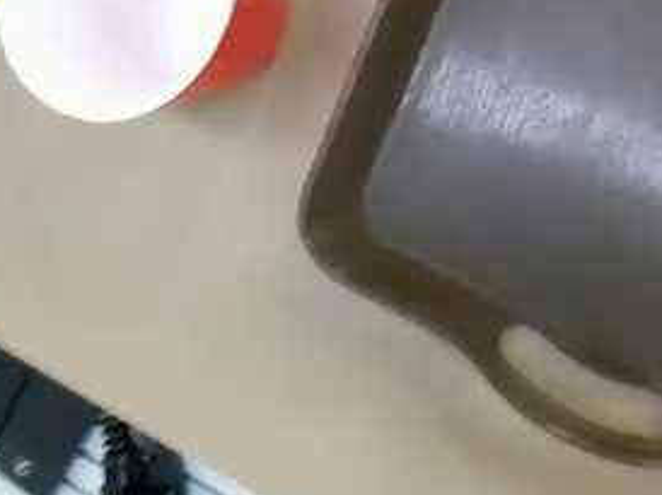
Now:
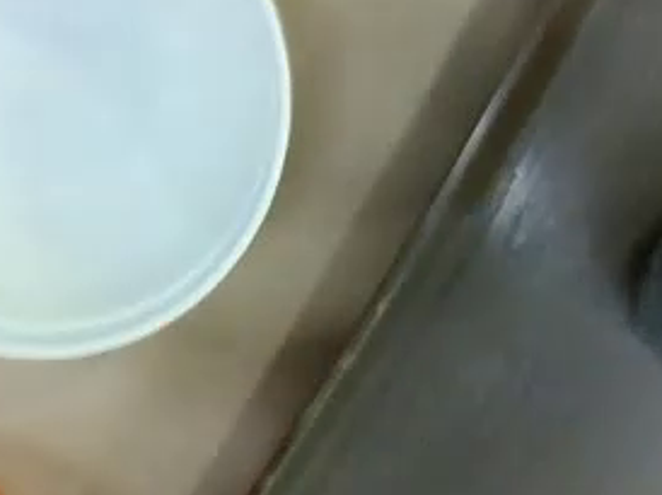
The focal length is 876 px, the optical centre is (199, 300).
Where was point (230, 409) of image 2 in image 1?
out of view
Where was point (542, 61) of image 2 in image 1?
out of view
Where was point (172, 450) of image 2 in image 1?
out of view
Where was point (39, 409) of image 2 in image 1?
out of view
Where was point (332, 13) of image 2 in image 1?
out of view
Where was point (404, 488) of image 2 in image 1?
out of view
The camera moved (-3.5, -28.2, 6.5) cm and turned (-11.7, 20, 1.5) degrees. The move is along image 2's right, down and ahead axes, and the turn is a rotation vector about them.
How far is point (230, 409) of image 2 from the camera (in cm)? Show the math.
Match in image 1: out of view, so can't triangulate
Depth by eye: about 24.9 cm
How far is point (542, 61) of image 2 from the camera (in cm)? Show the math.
Match in image 1: out of view, so can't triangulate
Depth by eye: about 20.2 cm
